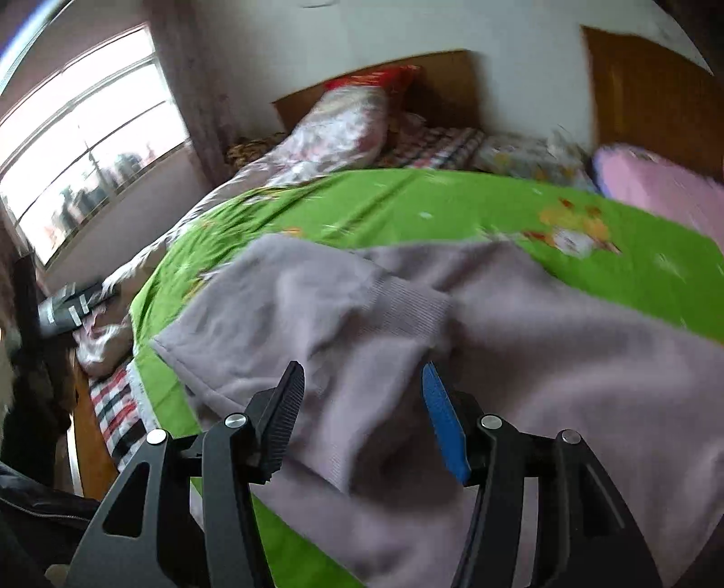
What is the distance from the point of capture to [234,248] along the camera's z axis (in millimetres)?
455

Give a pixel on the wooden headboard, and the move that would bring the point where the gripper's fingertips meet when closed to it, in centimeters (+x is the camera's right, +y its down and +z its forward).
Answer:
[444,73], offset (42.1, -127.1, 96.0)

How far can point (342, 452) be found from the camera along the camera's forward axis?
0.14 meters

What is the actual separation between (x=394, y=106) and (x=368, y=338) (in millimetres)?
1430

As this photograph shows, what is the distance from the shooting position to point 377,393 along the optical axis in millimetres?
153

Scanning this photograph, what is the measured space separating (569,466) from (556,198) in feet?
1.33

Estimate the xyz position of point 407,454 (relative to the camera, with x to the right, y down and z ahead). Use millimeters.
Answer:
(26, 95, 155)

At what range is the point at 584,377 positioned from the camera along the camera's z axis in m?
0.15

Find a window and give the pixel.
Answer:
[81, 135]

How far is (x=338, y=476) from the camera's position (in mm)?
132

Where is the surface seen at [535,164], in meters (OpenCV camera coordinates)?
(0.714, -0.579, 0.916)

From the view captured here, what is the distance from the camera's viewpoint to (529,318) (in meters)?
0.19

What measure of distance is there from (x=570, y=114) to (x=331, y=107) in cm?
129.1

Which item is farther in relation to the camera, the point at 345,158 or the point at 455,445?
the point at 345,158

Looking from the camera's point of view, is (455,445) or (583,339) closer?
(455,445)

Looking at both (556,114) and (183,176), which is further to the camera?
(183,176)

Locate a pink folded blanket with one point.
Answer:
(655,185)

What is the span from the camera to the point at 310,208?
480mm

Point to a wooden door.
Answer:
(655, 91)

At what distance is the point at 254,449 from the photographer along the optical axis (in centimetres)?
6.5

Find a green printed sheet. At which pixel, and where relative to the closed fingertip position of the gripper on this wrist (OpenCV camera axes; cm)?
[407, 199], offset (6.3, -19.4, 27.8)

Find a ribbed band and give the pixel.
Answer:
(402, 298)

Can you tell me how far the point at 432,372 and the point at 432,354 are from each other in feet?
0.21
